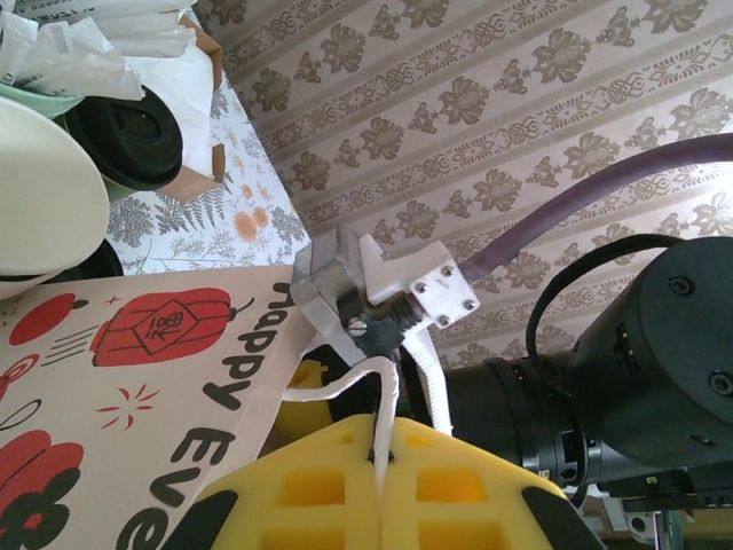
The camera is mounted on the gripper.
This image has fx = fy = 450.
Query: Point (448, 313) or point (442, 509), which one's closer?
Result: Point (442, 509)
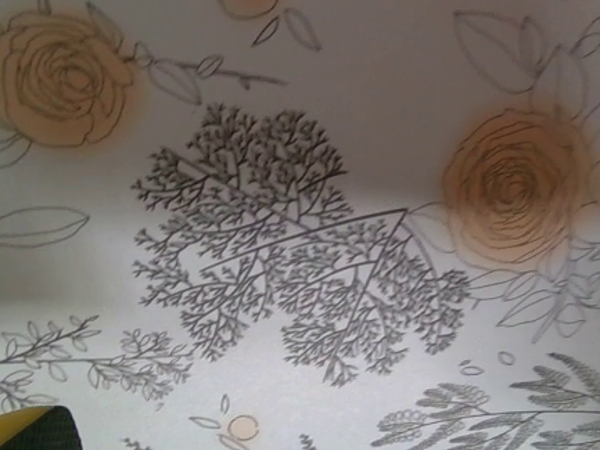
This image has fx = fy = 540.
Query: Point (556, 431) or point (146, 201), which one's closer?
Result: Point (146, 201)
